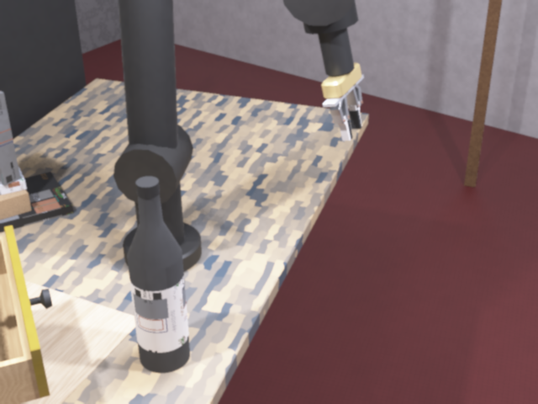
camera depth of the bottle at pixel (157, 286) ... 1.1 m.
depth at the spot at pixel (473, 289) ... 2.8 m.
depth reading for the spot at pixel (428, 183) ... 3.5 m.
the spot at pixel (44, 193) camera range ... 1.6 m.
